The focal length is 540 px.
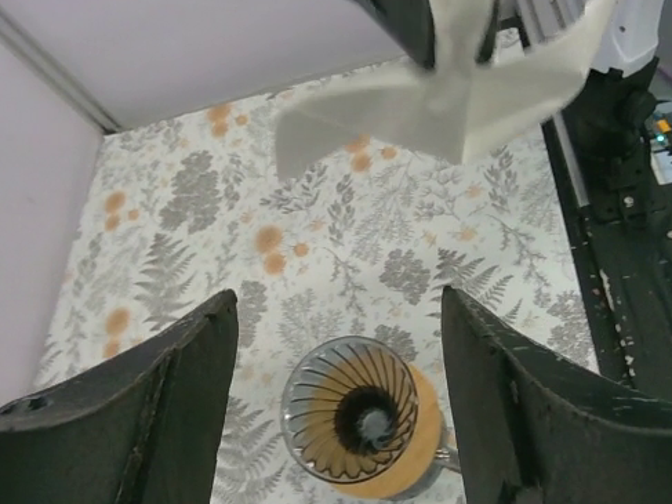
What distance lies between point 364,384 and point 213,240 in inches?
14.59

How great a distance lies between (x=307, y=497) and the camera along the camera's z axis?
1.815ft

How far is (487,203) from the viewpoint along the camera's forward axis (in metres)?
0.63

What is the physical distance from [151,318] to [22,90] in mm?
420

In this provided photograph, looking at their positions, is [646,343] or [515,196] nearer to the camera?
[646,343]

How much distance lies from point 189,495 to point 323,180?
2.116 ft

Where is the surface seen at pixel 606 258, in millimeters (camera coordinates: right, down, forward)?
(280, 7, 553)

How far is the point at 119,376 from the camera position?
89 millimetres

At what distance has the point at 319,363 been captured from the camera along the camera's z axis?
1.477ft

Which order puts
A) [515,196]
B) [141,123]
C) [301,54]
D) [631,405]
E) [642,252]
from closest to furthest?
1. [631,405]
2. [642,252]
3. [515,196]
4. [301,54]
5. [141,123]

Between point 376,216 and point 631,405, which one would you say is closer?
point 631,405

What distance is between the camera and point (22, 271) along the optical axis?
77.0 cm

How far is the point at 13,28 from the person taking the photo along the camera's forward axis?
800mm

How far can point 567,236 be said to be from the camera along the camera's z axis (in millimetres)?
581

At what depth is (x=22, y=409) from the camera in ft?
0.24

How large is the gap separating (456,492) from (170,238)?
0.51 meters

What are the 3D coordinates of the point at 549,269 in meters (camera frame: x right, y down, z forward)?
(0.227, 0.019, 0.571)

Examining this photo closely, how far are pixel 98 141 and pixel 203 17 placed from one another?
31.4 cm

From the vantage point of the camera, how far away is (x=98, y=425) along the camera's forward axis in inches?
2.65

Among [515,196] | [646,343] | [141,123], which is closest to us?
[646,343]

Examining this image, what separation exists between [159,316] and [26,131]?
0.37m

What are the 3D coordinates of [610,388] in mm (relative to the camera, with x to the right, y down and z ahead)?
(43, 21, 83)

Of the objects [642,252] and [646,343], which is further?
[642,252]
